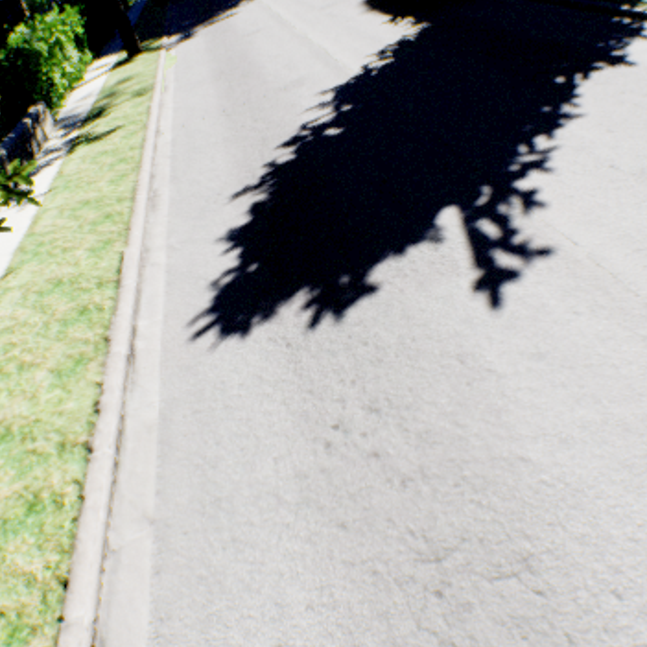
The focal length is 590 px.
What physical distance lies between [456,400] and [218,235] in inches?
169

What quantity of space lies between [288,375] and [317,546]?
160cm

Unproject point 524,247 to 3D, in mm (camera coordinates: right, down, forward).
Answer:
(1889, -755, 5607)

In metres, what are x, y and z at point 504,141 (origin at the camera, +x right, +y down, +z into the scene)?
(2.31, -2.39, 7.42)

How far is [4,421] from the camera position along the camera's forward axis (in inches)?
220

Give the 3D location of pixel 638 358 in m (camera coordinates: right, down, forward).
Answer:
(2.19, 0.20, 4.30)

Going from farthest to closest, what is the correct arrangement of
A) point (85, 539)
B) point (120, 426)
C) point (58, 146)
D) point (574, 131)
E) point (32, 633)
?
point (58, 146), point (574, 131), point (120, 426), point (85, 539), point (32, 633)

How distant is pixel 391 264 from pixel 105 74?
59.5ft

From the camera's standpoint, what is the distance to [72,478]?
4777mm

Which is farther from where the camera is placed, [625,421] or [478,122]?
[478,122]

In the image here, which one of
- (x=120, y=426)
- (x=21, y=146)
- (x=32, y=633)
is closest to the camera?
(x=32, y=633)

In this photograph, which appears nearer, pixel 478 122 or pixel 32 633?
pixel 32 633

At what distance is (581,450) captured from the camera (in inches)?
153

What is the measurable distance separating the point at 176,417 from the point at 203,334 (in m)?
1.08

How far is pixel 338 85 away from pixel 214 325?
7.21 m

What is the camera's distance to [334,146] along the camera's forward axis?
8838 mm

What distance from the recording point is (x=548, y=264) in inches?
210

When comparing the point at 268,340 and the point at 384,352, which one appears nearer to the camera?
the point at 384,352

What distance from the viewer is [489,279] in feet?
17.7

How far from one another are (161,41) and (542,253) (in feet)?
71.7

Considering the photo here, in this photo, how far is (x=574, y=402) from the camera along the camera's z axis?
13.7 ft

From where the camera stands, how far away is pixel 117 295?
270 inches

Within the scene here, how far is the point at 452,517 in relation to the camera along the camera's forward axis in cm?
380
